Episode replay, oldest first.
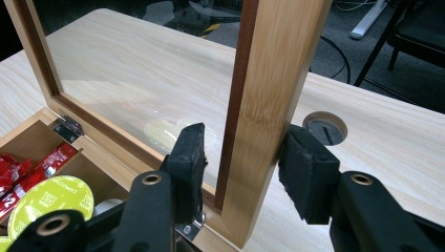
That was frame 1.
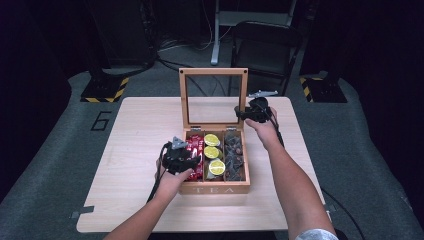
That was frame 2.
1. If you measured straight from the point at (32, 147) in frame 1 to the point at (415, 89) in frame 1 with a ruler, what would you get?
roughly 58.9 inches
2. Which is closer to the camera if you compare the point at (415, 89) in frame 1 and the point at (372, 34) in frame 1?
Closer: the point at (415, 89) in frame 1
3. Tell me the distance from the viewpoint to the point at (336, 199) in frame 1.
Close to 2.7 inches.
